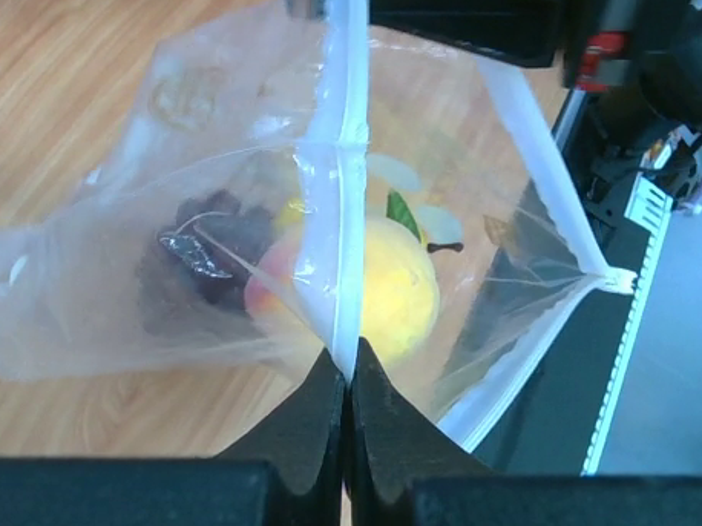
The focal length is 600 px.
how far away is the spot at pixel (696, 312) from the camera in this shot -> 0.514 m
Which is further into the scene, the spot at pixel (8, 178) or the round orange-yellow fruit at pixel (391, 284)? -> the spot at pixel (8, 178)
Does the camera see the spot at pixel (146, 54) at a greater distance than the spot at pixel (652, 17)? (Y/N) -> Y
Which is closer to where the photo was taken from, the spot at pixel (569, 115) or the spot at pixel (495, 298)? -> the spot at pixel (495, 298)
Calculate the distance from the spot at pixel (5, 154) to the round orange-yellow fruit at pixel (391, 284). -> 0.266 m
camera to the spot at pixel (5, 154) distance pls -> 0.369 m
